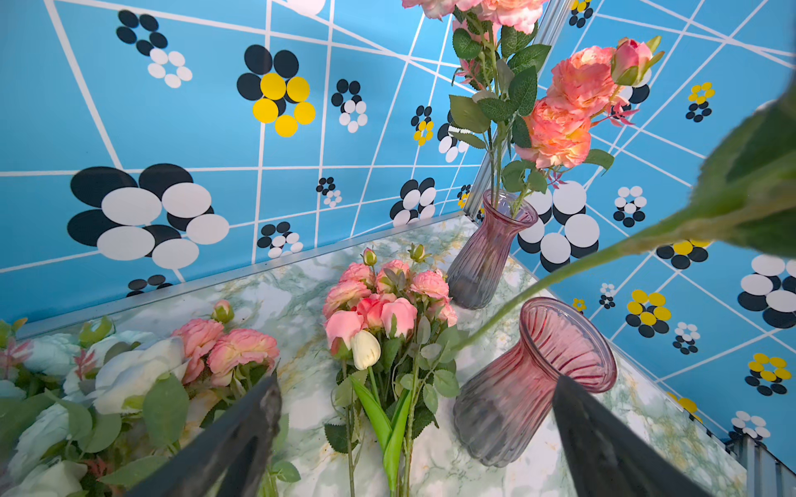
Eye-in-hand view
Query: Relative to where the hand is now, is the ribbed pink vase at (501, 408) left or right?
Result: Right, as far as I can tell.
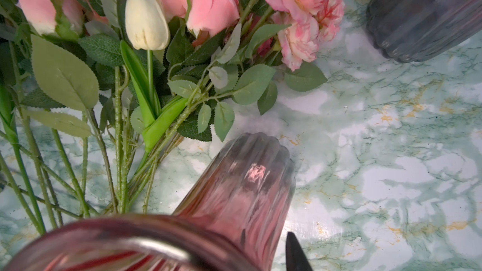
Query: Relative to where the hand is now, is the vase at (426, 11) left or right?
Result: Right, as far as I can tell.
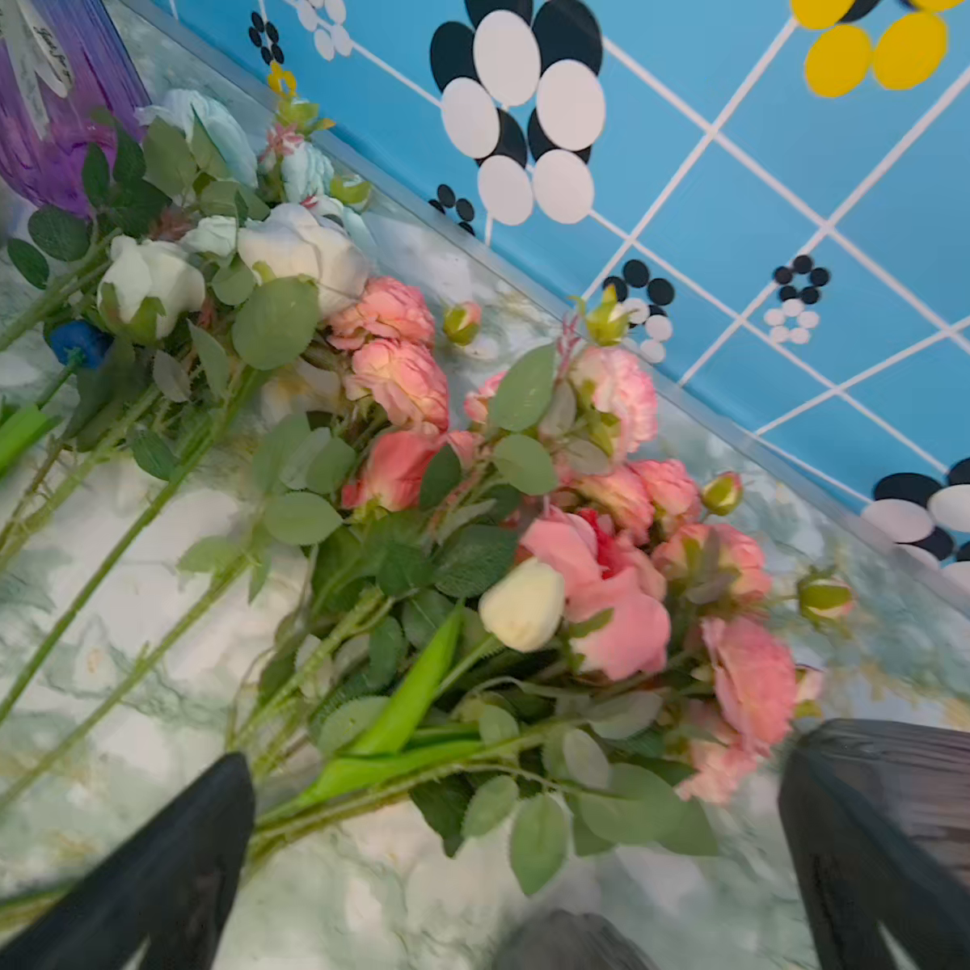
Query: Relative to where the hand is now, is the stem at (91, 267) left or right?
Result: Left, as far as I can tell.
